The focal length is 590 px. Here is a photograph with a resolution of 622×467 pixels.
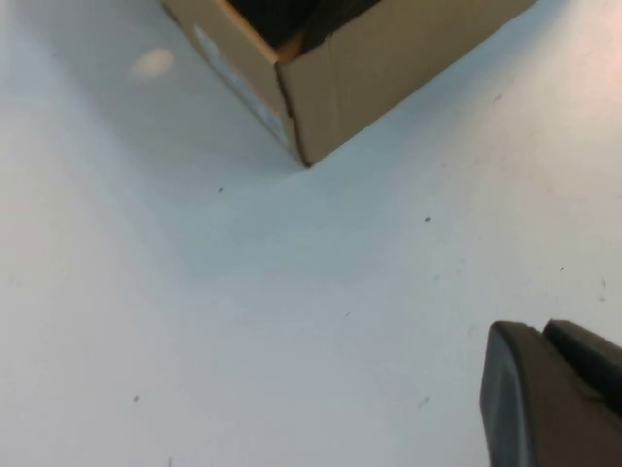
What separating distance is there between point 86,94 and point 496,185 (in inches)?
13.68

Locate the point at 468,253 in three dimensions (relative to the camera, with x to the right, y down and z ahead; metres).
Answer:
(0.113, 0.005, 0.414)

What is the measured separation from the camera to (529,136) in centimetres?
44.0

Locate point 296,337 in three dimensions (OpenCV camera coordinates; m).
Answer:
(-0.007, 0.063, 0.410)

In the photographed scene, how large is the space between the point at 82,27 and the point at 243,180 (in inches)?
8.96

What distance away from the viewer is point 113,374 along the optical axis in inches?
16.52

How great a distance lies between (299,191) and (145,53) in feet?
0.648

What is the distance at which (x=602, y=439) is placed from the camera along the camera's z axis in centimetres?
7.1

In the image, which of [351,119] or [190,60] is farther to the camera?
[190,60]

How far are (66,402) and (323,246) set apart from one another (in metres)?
0.211

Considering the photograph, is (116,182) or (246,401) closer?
(246,401)

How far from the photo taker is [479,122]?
0.450m

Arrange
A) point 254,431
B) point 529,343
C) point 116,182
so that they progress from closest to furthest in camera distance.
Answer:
point 529,343 < point 254,431 < point 116,182

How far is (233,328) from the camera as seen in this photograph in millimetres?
419

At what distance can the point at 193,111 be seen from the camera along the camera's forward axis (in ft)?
1.609

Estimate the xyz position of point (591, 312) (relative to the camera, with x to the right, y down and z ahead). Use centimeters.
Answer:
(18.5, 4.3, 38.8)

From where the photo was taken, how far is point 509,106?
452mm

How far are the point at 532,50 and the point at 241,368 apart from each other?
33.1cm

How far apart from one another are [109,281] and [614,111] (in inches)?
15.58

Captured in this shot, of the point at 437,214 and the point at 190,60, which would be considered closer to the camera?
the point at 437,214

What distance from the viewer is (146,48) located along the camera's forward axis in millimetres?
521

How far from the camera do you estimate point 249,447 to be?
15.29 inches

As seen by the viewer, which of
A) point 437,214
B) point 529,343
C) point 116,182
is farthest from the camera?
point 116,182
